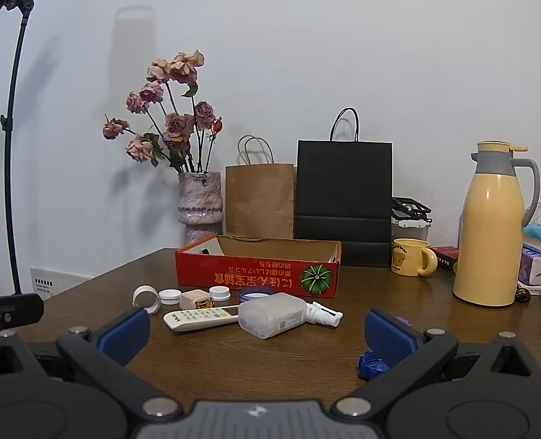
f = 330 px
Is the camera closer to the spot at pixel [110, 150] than to the spot at pixel [537, 233]? Return a boolean.
False
Quick one: depth of the spot at pixel [256, 106]? I need it in inches. Roughly is fine. Reply in plain English.
38 inches or so.
Does the spot at pixel [38, 40] fall at a range of less than 20 inches from the camera? Return a boolean.
False
Okay, the spot at pixel [88, 121] versus the spot at pixel [88, 396]: which one's closer to the camera? Reply in plain English.
Looks like the spot at pixel [88, 396].
What is the distance between the camera and the spot at pixel [122, 383]? I need it in inches. Roughly is fine. Reply in plain English.
Somewhere near 2 inches.
Estimate, in the real 3D scene, the distance from the spot at pixel [256, 106] to the spot at pixel [537, 233]. I need it in inches. Roughly is fine. Reply in plain English.
Around 33 inches, point to point.
